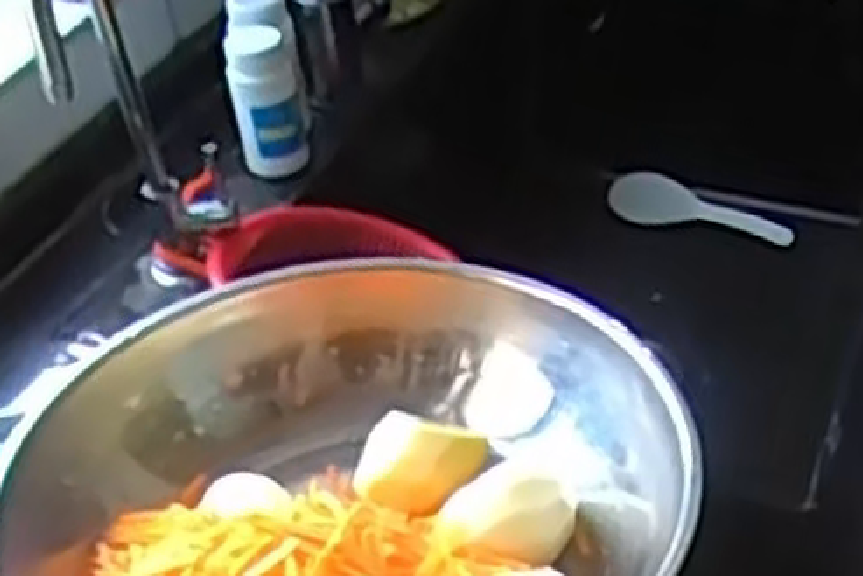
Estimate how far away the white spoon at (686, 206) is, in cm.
124.9
